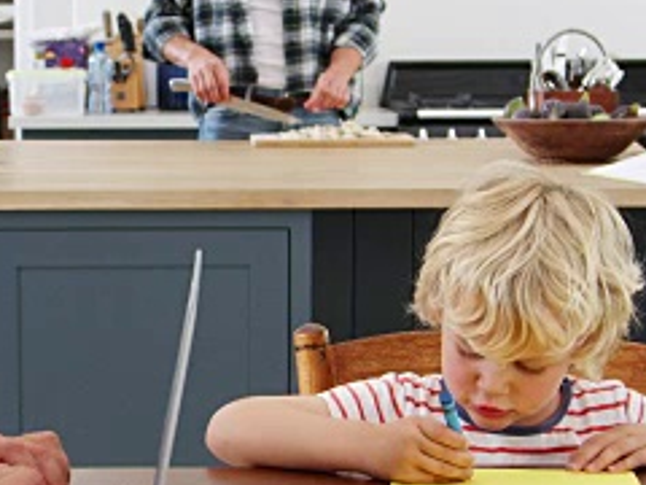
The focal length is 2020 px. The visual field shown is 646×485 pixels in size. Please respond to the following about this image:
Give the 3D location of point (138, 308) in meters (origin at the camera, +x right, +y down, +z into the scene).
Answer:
(-0.33, 0.12, 3.62)

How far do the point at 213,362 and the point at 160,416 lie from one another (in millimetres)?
139

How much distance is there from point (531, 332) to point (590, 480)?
16 centimetres

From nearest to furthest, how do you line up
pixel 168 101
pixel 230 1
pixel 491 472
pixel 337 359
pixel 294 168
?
pixel 491 472 < pixel 337 359 < pixel 294 168 < pixel 230 1 < pixel 168 101

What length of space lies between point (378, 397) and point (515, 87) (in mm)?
4501

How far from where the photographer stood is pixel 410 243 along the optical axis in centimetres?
409

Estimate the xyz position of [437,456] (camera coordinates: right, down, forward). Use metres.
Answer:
(0.10, 0.19, 1.82)

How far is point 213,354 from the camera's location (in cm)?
366

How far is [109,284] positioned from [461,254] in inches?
68.0

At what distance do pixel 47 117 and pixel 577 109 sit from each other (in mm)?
2220

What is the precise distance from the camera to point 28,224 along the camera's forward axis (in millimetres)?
3566

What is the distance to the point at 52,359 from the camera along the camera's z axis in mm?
3618

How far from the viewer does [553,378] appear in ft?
6.54

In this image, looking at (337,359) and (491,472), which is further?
(337,359)

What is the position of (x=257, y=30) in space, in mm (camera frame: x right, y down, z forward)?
(-167, -536, 5133)

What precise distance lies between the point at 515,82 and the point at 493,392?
15.1ft

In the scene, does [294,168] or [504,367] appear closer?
[504,367]

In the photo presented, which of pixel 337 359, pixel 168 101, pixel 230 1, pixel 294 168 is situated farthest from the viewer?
pixel 168 101

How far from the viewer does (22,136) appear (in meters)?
5.96

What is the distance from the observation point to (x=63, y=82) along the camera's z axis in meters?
5.86

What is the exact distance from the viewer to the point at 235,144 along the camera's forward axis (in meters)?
4.46

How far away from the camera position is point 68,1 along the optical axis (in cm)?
696

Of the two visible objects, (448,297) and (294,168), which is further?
(294,168)
